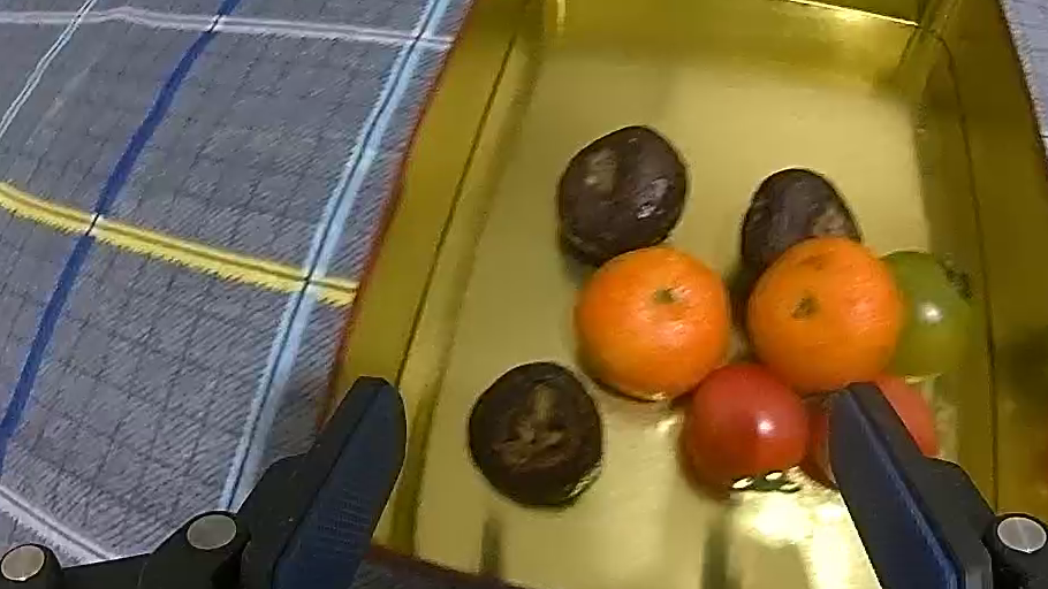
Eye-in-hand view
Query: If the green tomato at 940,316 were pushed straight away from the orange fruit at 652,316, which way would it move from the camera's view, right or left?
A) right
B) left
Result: A) right
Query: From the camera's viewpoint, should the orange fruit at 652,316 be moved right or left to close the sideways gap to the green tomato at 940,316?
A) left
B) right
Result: B) right
